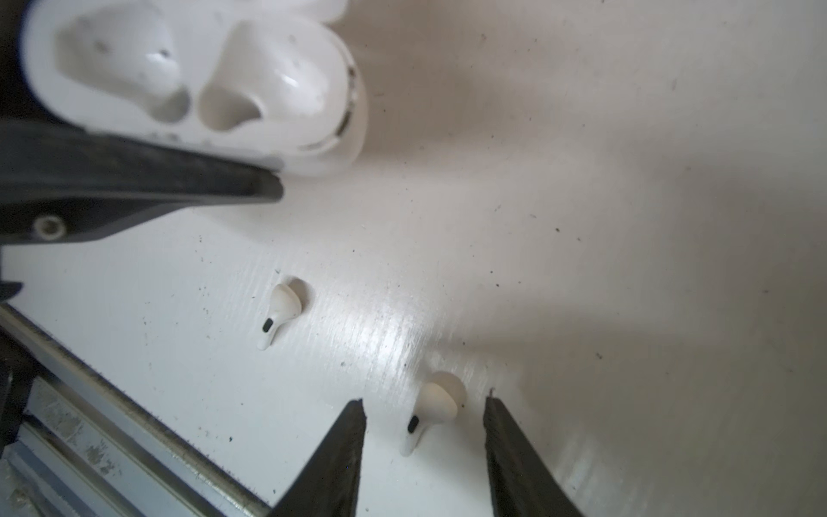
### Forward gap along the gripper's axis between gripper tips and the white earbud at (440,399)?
2.0 centimetres

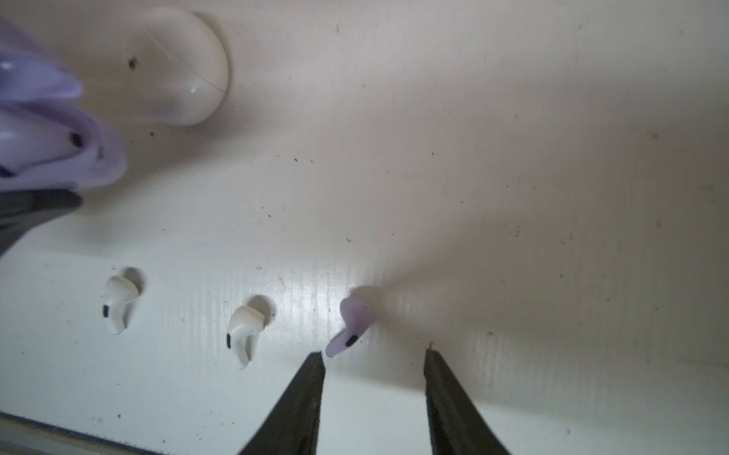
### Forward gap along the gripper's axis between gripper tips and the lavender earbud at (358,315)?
3.2 centimetres

